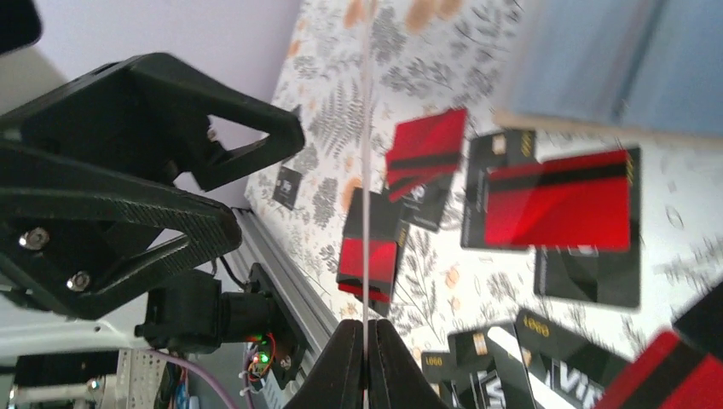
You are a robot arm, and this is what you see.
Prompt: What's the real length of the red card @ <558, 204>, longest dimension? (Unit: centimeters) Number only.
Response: 8.4

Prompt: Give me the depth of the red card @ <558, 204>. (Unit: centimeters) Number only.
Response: 21.7

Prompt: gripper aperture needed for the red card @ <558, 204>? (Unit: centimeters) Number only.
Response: 5.2

